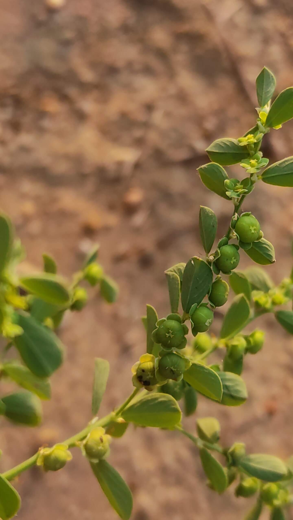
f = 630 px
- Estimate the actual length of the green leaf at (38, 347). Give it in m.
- 0.011 meters
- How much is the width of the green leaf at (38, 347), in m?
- 0.006 meters
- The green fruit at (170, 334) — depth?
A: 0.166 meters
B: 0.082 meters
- B
